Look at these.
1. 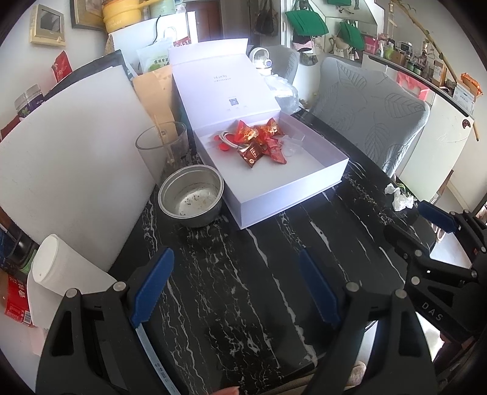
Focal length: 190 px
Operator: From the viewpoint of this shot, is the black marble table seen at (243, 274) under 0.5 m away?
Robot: Yes
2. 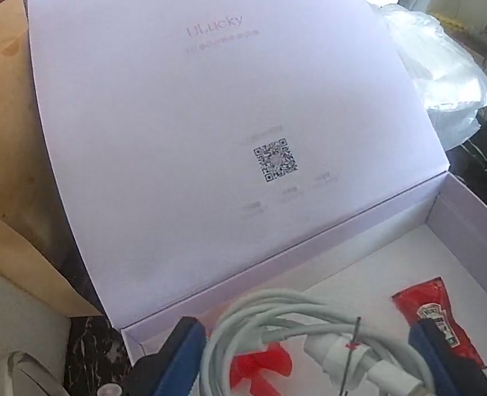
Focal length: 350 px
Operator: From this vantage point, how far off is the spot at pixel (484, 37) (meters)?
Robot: 1.546
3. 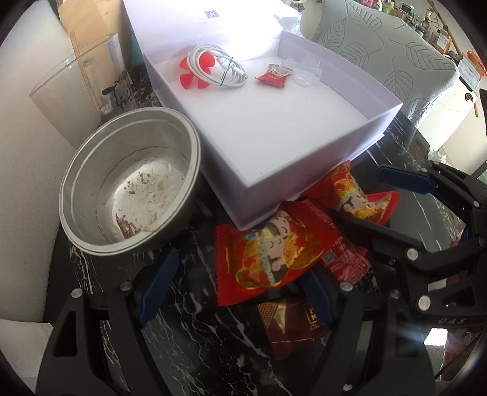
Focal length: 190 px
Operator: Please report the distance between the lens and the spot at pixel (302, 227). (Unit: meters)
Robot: 0.099
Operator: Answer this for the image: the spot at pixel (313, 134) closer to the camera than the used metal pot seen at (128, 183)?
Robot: No
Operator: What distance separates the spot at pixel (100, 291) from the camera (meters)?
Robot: 0.102
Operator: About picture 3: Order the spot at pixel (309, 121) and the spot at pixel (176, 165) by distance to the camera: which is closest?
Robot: spot at pixel (176, 165)
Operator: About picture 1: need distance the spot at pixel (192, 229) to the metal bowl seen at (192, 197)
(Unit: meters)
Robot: 0.059
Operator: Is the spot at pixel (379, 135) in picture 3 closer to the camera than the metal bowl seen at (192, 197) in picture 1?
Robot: Yes
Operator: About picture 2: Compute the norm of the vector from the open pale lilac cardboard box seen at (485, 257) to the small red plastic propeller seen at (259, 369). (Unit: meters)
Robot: 0.162
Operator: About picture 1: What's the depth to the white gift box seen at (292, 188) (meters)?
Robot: 0.263
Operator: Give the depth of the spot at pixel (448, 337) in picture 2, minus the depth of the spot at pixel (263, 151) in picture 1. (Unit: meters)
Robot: -0.203
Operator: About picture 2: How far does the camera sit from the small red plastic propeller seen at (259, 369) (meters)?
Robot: 0.174
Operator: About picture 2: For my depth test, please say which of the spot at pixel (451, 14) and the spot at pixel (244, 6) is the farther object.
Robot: spot at pixel (451, 14)
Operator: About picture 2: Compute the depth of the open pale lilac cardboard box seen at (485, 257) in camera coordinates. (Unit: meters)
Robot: 0.189
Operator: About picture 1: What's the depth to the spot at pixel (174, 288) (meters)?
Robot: 0.217
